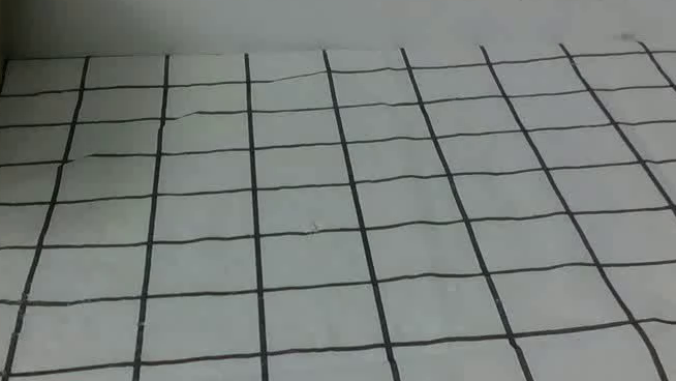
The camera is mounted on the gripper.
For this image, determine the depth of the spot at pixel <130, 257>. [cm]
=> 40.7 cm
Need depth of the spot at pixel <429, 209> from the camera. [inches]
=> 17.2 in
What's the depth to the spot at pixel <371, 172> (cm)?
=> 46.5 cm
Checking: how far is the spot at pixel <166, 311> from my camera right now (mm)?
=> 375 mm
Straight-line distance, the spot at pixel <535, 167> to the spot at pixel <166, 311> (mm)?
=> 200 mm
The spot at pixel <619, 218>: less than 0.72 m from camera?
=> yes
